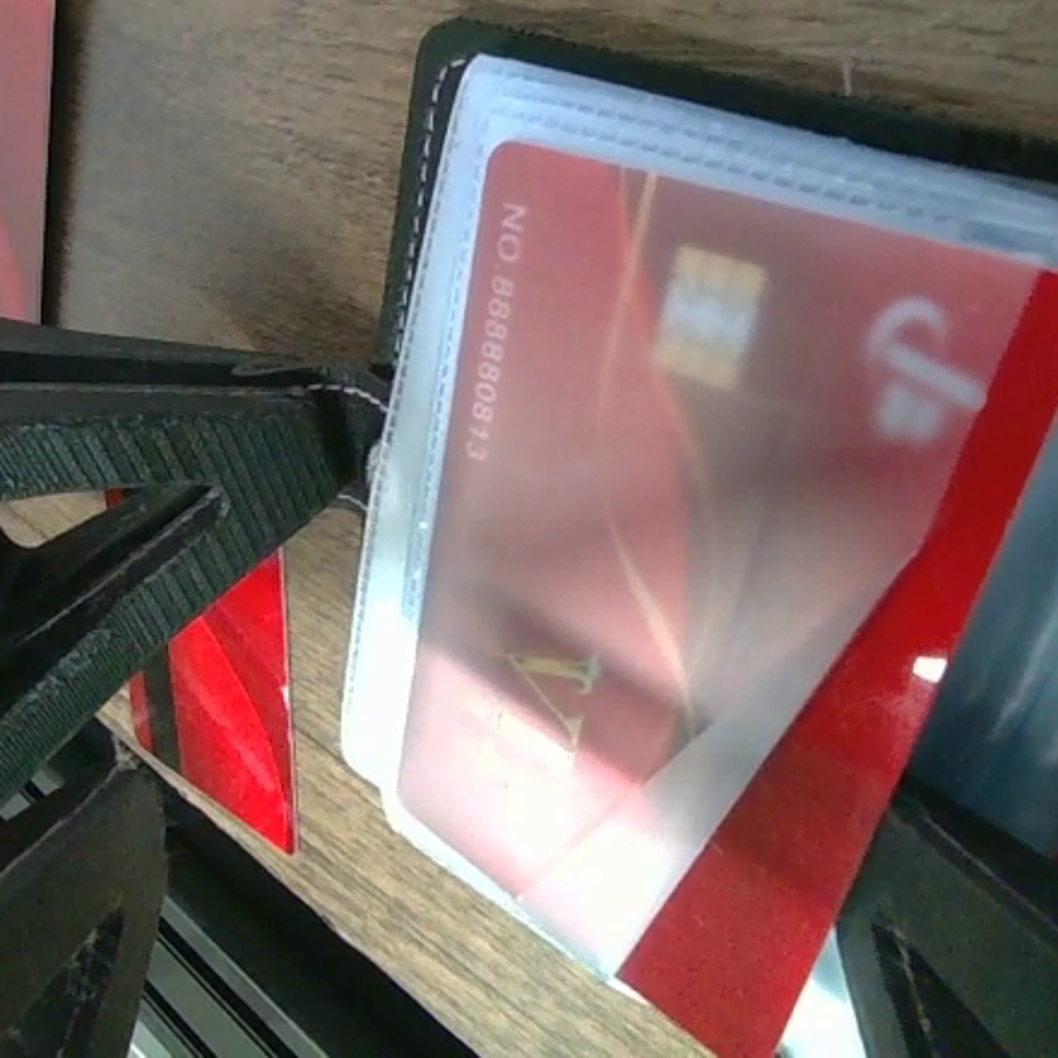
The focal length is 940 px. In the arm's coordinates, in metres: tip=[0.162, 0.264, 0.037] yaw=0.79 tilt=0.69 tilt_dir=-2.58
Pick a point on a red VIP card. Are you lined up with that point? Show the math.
Red VIP card: at (722, 395)
Where the gripper would land if it went straight down: (567, 763)
Error right in the picture: about 0.015 m
Error up in the picture: about 0.043 m
Picture right, in the arm's axes = (cos(yaw), sin(yaw)) = (cos(0.79), sin(0.79)) = (0.704, 0.710)
Picture up, in the arm's axes = (-sin(yaw), cos(yaw)) = (-0.710, 0.704)
Move = error right * picture right + error up * picture up = 0.015 * (0.704, 0.710) + 0.043 * (-0.710, 0.704) = (-0.020, 0.041) m
Goal = tip + move = (0.162, 0.264) + (-0.020, 0.041) = (0.142, 0.305) m
Distance to move = sqrt((-0.020)^2 + 0.041^2) = 0.046 m
Lined up (within 0.02 m)? 0.046 >= 0.02, so no
